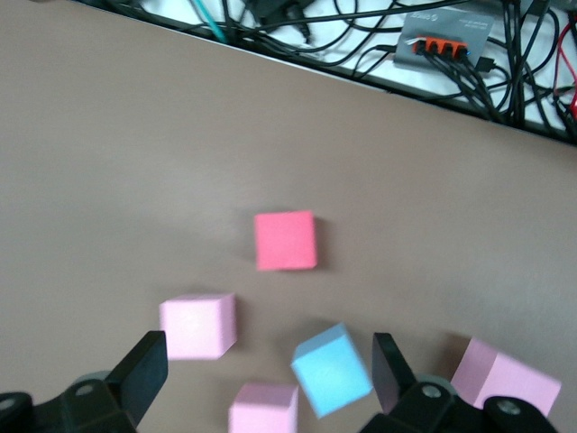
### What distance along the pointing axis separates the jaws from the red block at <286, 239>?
About 20.5 centimetres

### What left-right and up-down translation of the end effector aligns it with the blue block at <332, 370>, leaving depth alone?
Right by 5.1 centimetres / down by 10.6 centimetres

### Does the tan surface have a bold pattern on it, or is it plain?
It is plain, with no bold pattern on it.

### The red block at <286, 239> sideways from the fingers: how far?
Right by 0.5 centimetres

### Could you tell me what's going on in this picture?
A black gripper is above a plain tan surface with several colourful blocks on it, and a tangle of cables and a grey device lie beyond its far edge.

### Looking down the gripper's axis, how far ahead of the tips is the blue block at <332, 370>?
About 18.0 centimetres

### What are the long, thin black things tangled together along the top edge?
They are black cables.

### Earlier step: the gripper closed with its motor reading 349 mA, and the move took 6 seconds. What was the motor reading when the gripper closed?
349 mA

